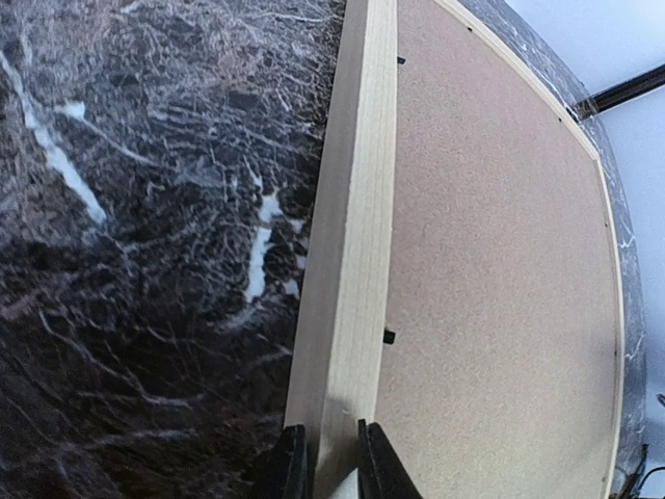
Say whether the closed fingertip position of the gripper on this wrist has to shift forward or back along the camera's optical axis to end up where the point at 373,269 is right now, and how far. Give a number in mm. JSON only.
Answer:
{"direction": "forward", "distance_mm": 20}

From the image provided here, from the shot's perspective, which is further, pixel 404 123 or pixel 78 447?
pixel 404 123

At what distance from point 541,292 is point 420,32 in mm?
181

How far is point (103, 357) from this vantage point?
0.087 m

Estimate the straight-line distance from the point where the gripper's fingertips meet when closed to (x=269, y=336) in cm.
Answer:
4.0

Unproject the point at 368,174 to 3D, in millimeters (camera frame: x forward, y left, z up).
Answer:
(122, -16, 27)

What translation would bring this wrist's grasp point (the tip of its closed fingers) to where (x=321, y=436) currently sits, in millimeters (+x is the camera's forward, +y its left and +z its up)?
(-2, 3, 2)

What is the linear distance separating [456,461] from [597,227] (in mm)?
286

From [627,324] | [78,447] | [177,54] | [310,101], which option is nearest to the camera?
[78,447]

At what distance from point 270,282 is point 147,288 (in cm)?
4.1

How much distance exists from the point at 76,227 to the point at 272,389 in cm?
8.1

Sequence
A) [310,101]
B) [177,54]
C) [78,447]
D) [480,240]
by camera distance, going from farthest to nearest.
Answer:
[480,240] > [310,101] > [177,54] > [78,447]

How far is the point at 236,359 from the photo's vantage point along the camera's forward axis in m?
0.108

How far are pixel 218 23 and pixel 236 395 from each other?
0.148 meters

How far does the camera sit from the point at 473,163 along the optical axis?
0.592 feet

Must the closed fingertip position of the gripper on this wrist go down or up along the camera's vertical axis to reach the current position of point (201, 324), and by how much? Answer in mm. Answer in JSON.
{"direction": "up", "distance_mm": 31}

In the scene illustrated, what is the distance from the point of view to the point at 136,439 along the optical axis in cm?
8.6

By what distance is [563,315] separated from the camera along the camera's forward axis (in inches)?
8.14

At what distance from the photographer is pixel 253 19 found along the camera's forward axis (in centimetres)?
13.8

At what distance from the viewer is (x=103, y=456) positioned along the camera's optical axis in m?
0.079

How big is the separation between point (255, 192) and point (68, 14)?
11.1 centimetres

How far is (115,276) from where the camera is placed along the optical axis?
0.308ft

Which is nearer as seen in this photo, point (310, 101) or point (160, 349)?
point (160, 349)

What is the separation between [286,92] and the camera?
0.139 meters

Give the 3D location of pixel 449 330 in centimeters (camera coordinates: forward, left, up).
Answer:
(14.5, -5.4, -3.4)

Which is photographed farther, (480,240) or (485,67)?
(485,67)

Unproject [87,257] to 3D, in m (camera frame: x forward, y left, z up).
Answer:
(0.090, 0.070, -0.002)
